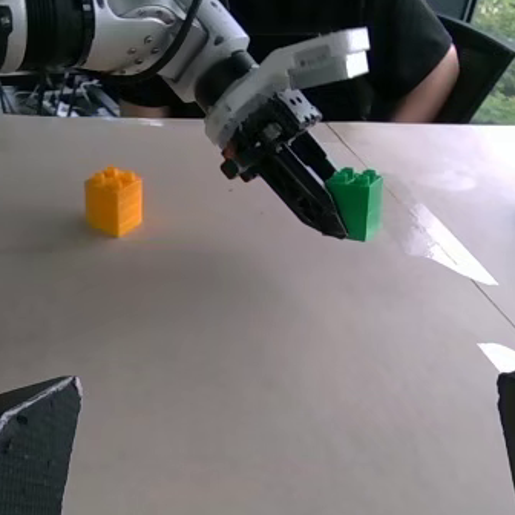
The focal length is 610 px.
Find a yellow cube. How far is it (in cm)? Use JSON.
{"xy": [114, 192], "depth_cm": 44.6}
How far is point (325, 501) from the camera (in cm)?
28.7
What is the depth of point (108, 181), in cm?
44.8
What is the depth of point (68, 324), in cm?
37.1
